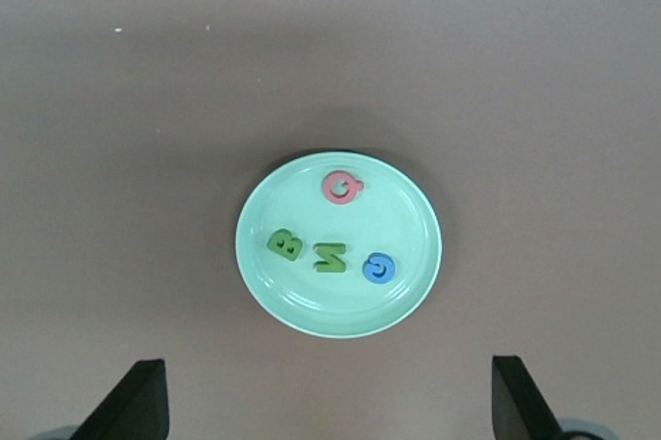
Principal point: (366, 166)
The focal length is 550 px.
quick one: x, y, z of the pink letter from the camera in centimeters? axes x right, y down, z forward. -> (-2.0, 2.0, 53.1)
